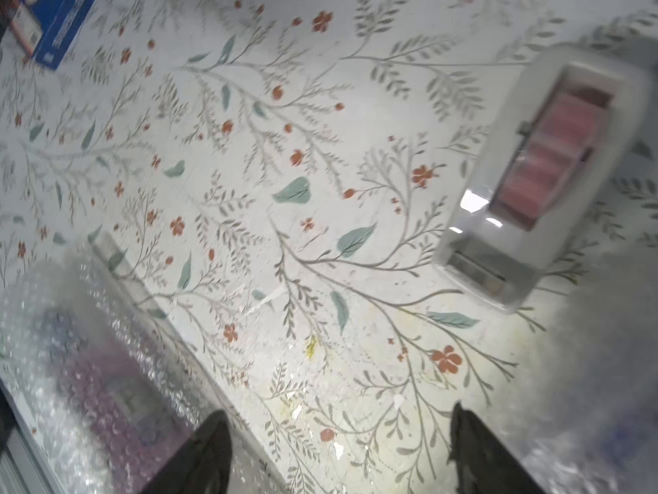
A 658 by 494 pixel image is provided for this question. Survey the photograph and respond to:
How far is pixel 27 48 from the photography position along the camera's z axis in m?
0.411

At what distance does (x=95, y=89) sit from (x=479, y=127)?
1.338 feet

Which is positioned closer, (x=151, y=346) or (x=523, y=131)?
(x=523, y=131)

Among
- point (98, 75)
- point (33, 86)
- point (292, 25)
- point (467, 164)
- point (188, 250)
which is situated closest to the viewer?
point (467, 164)

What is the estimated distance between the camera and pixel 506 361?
185 millimetres

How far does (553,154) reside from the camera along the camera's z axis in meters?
0.136

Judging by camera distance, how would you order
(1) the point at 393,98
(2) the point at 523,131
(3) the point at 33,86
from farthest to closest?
(3) the point at 33,86 > (1) the point at 393,98 > (2) the point at 523,131

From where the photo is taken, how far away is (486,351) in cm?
18.9

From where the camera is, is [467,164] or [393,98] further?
[393,98]

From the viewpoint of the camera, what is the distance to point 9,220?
1.457 feet

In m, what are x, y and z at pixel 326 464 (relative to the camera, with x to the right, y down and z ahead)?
(-0.001, 0.135, 0.228)

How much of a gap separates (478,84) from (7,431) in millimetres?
560

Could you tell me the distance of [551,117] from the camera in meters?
0.138

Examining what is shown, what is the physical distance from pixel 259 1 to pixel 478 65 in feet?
0.645

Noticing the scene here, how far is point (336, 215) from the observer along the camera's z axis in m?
0.239

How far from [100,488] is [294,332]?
6.04 inches

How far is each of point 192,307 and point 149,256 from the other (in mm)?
70

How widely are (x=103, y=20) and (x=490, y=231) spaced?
0.465 meters

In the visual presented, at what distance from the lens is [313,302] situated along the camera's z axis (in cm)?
24.2

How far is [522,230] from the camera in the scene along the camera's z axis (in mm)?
154

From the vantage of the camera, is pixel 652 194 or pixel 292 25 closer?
pixel 652 194

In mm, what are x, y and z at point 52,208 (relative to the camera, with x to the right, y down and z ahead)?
(-316, -42, 403)

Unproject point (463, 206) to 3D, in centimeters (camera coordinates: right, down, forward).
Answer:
(6.9, -1.9, 16.8)
